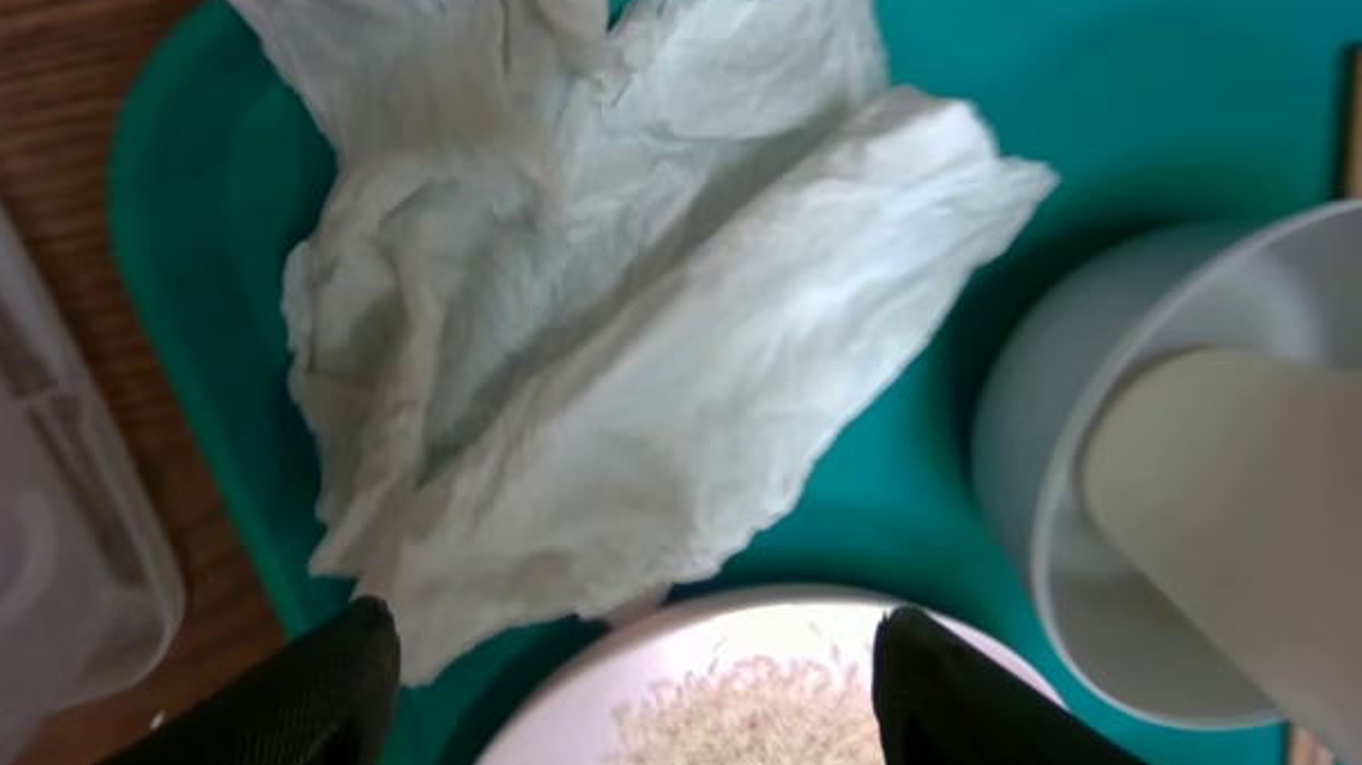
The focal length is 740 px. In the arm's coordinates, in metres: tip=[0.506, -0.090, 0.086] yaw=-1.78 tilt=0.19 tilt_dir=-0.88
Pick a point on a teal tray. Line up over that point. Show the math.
Teal tray: at (1148, 75)
Going straight down, the gripper lands at: (605, 468)
Error right in the image ~ 0.127 m
Error up in the image ~ 0.077 m
Image right, in the arm's axes = (cos(yaw), sin(yaw)) = (cos(-1.78), sin(-1.78)) = (-0.208, -0.978)
Image up, in the arm's axes = (-sin(yaw), cos(yaw)) = (0.978, -0.208)
Move = error right * image right + error up * image up = 0.127 * (-0.208, -0.978) + 0.077 * (0.978, -0.208) = (0.049, -0.140) m
Target = tip + move = (0.506, -0.090) + (0.049, -0.140) = (0.555, -0.230) m
Distance to move = sqrt(0.049**2 + (-0.140)**2) = 0.148 m
Already lined up (within 0.02 m)? 0.148 >= 0.02, so no
